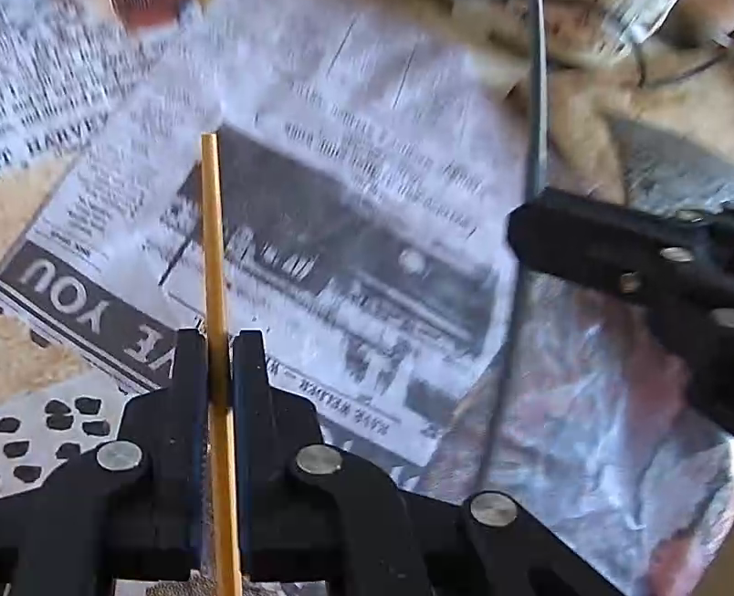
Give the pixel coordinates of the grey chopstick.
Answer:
(536,57)

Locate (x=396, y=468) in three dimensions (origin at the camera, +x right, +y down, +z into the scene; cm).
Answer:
(1.6, 7.6, 24.5)

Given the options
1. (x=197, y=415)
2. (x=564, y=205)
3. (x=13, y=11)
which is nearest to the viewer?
(x=197, y=415)

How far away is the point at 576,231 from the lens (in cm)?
13.8

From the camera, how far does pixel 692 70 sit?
18.24 inches

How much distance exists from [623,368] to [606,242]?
0.20m

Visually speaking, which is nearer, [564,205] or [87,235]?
[564,205]

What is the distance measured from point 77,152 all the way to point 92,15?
0.360 ft

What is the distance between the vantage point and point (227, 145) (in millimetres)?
275

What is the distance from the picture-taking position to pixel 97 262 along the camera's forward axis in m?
0.23

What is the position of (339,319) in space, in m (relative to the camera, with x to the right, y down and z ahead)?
(-0.013, 0.010, 0.261)

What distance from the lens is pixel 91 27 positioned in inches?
10.91

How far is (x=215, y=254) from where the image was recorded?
0.13 metres

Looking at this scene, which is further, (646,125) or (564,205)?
(646,125)

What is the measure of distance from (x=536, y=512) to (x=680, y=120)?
0.34 meters

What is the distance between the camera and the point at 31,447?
7.53 inches

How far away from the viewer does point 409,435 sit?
0.826 feet

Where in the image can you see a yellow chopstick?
(213,241)

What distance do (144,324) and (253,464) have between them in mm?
165
